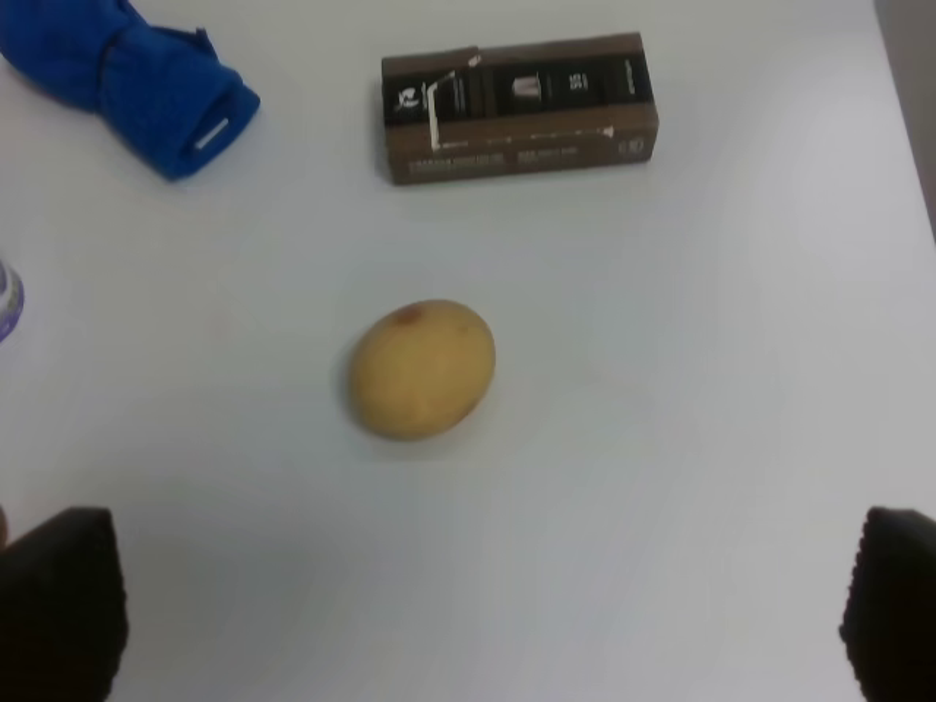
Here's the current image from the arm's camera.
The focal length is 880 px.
Which way should I jog the tool to line it up with the brown box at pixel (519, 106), left or right? Answer: right
in gripper frame, up/down to the brown box? Report lengths in millimetres. Answer: 17 millimetres up
What's the approach distance from the fingertips to the brown box? Report lengths in millimetres. Answer: ~390 millimetres
